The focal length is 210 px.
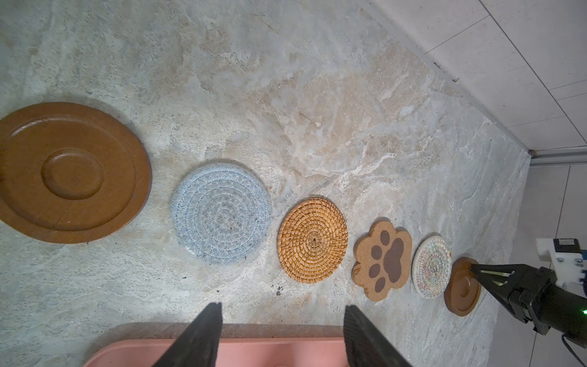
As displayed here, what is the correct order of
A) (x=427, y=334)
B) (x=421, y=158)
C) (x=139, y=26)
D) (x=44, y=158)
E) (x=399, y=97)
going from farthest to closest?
(x=427, y=334)
(x=421, y=158)
(x=399, y=97)
(x=139, y=26)
(x=44, y=158)

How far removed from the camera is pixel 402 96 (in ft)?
1.066

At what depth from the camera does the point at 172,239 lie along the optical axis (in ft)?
0.691

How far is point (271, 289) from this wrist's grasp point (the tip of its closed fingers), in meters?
0.172

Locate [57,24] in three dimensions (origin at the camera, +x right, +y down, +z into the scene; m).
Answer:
(-0.187, -0.131, 0.169)

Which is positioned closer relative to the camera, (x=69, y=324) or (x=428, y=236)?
(x=69, y=324)

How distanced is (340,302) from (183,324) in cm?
20.4

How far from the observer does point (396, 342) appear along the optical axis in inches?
13.67

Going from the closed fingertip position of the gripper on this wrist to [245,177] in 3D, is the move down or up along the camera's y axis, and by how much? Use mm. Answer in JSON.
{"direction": "up", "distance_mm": 66}

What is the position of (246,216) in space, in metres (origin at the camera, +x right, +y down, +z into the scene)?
(-0.045, 0.026, 0.233)

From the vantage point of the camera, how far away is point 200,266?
0.222 meters

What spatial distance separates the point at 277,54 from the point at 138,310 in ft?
0.971

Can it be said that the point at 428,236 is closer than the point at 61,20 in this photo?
No

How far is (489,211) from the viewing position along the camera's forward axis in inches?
17.22

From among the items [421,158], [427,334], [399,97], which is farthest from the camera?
[427,334]

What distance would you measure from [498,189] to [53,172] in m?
0.714

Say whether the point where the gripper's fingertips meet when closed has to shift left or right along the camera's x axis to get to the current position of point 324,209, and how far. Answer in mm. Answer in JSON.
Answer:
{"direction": "right", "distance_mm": 52}

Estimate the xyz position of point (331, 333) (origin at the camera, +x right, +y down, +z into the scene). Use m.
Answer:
(0.067, 0.189, 0.294)

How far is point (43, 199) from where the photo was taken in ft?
0.543

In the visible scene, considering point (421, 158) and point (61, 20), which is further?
point (421, 158)

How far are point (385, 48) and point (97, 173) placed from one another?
38.5 cm

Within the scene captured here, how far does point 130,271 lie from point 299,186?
0.195m

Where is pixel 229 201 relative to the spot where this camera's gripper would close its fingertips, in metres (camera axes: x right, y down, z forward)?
(-0.062, -0.041, 0.130)

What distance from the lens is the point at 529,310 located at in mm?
341

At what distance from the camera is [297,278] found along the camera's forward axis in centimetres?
26.4

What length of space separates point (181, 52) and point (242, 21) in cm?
7.6

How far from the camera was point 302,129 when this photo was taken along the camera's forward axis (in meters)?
0.260
